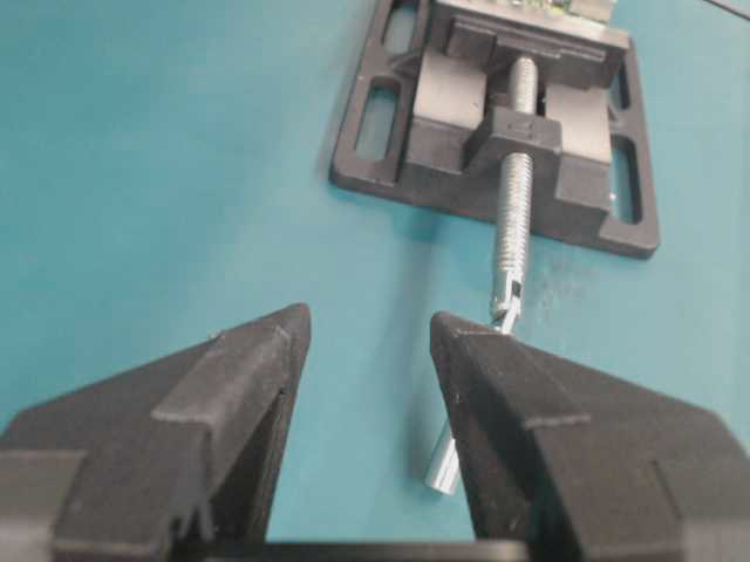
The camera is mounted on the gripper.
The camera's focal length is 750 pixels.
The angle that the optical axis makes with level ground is 52°.
